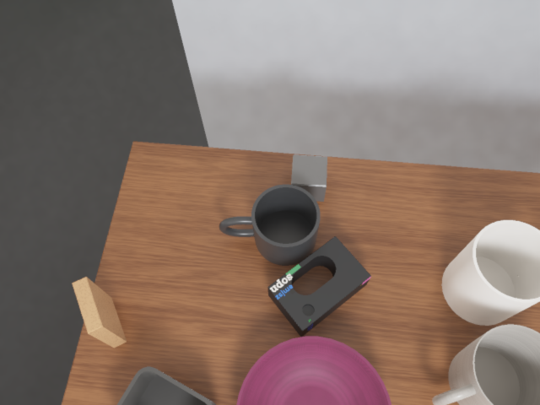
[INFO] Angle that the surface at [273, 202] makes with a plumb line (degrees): 1 degree
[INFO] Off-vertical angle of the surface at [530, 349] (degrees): 3 degrees
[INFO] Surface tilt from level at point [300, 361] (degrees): 43 degrees
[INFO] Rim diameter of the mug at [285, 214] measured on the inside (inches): 3 inches
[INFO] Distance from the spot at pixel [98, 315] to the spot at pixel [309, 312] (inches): 9 inches
